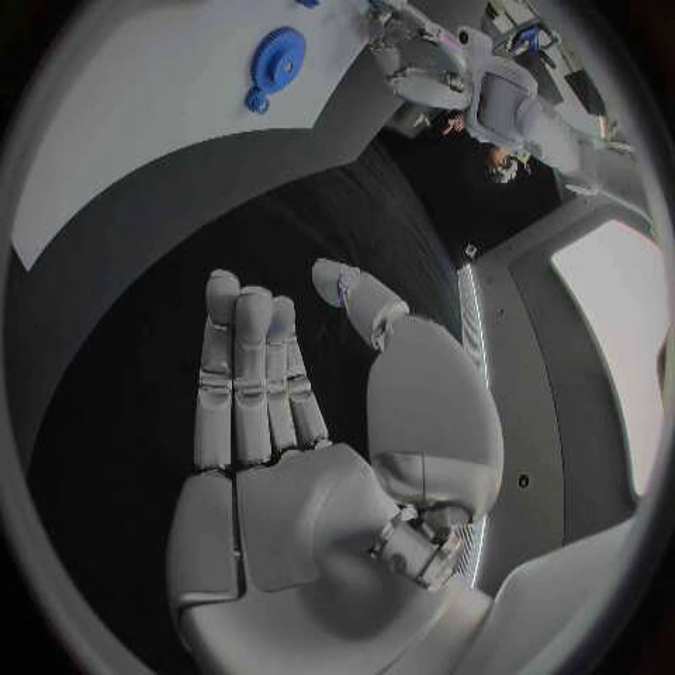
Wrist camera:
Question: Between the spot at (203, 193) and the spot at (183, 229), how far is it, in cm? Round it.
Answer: 5 cm

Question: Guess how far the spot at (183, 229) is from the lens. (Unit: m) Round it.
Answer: 0.21 m

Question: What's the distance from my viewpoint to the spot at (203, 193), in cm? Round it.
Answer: 19 cm

